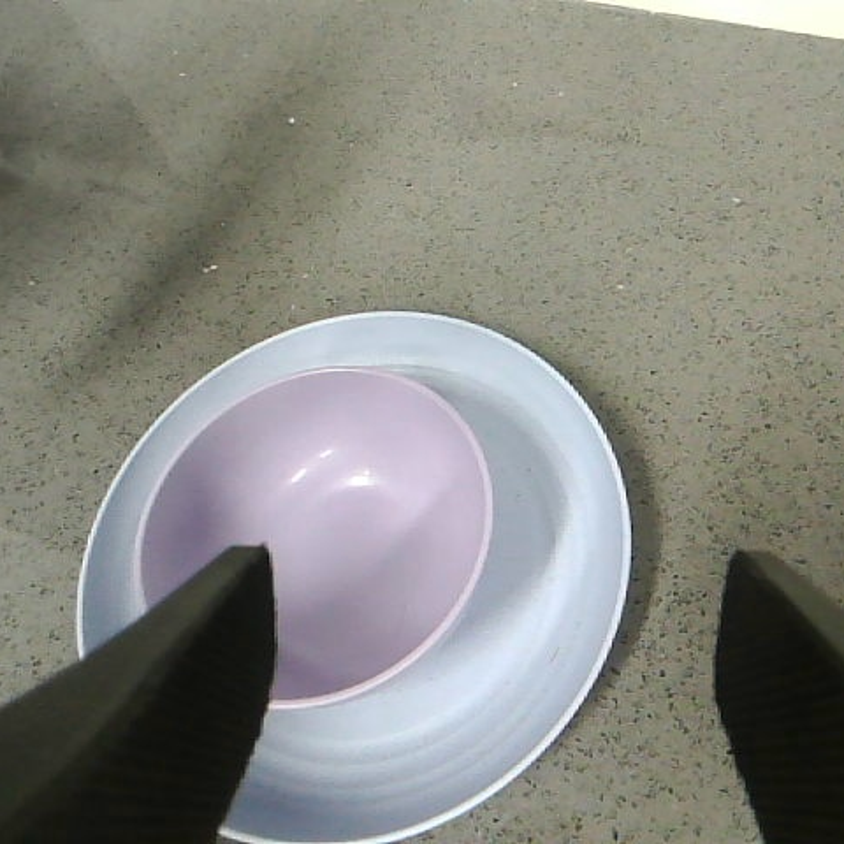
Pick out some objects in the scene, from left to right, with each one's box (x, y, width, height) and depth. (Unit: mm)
light blue plate: [77, 311, 554, 531]; 328 mm
pink bowl: [137, 369, 355, 338]; 379 mm

